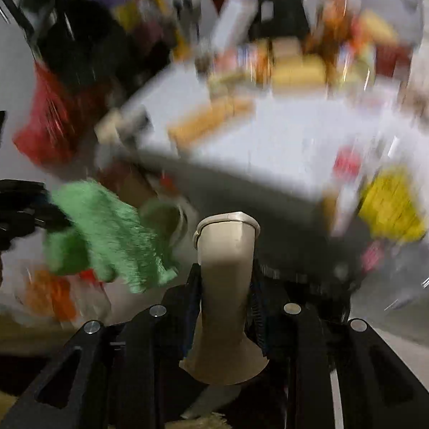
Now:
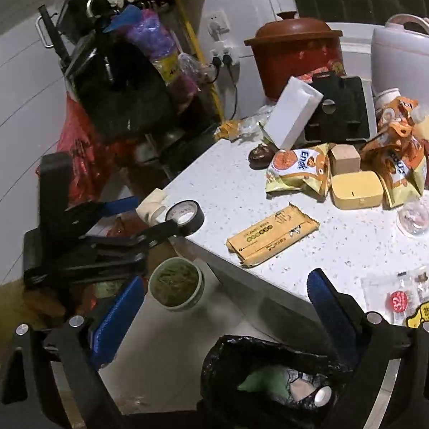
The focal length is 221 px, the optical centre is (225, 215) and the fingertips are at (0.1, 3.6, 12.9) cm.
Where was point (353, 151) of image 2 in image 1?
[293, 41]
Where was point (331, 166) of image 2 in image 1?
[272, 57]
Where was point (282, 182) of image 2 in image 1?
[223, 81]
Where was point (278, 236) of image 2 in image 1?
[214, 119]
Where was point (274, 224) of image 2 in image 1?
[210, 109]
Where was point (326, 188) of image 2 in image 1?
[266, 76]
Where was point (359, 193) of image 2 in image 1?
[298, 73]
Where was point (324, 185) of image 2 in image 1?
[265, 74]
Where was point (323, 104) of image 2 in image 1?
[262, 9]
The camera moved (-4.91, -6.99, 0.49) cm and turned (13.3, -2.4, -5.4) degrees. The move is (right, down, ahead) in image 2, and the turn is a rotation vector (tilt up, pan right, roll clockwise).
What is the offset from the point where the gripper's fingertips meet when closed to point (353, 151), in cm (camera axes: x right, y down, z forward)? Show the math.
Same point in image 1: (293, 41)
Lens distortion: large, but it has little effect on this depth
Corrected for the turn = (293, 41) rotated by (-13.3, 2.4, 5.4) degrees = (306, 117)
Shift in x = 306 - 353 = -47 px
Pixels from centre = 306 - 225 = 81 px
Depth = (focal length * move right - pixels from centre * move ahead) / shift = (221 * (-4.91) - 81 * 0.49) / (-47) = (-1085.11 - 39.69) / (-47) = -1124.8 / (-47) = 23.9 cm
Right of the camera ~ 16.3 cm
Down from the camera ~ -8.2 cm
From the fingertips = (right, down, depth) - fingertips = (16.3, -8.2, 23.9) - (0.1, 3.6, 12.9) = (16.2, -11.8, 11.0) cm
Would the fingertips close on that exact spot? no
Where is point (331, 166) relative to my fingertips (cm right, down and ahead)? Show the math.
Same point in image 1: (272, 57)
Lens distortion: large, but it has little effect on this depth
Corrected for the turn = (272, 57) rotated by (-13.3, 2.4, 5.4) degrees = (286, 128)
Shift in x = 286 - 331 = -45 px
Pixels from centre = 286 - 225 = 61 px
Depth = (focal length * move right - pixels from centre * move ahead) / shift = (221 * (-4.91) - 61 * 0.49) / (-45) = (-1085.11 - 29.89) / (-45) = -1115 / (-45) = 24.8 cm
Right of the camera ~ 13.1 cm
Down from the camera ~ -6.2 cm
From the fingertips = (right, down, depth) - fingertips = (13.1, -6.2, 24.8) - (0.1, 3.6, 12.9) = (13.0, -9.8, 11.9) cm
Would the fingertips close on that exact spot? no
